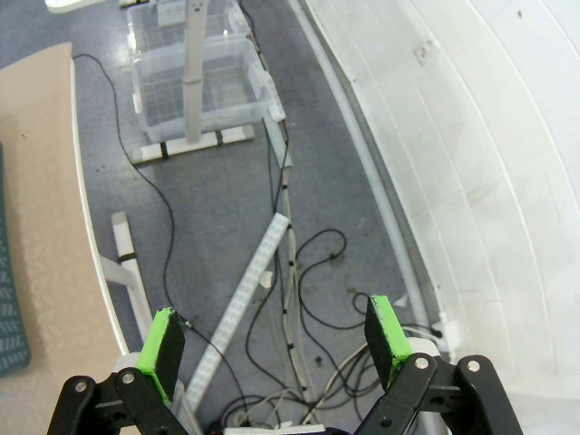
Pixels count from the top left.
the table at [50, 227] observed depth (centimeters)	29
range the spot at pixel [489, 113] to the table at [50, 227] (centimeters)	105
the spot at pixel [332, 406] range from camera (centimeters)	115
the spot at pixel [163, 242] distance from the spot at pixel [560, 285] (centimeters)	132
real distance the spot at pixel [257, 120] to the spot at pixel [332, 406] (centimeters)	120
the spot at pixel [547, 229] → the spot at pixel [346, 130] length (centimeters)	97
lens-to-spot at pixel [163, 242] distance (centimeters)	115
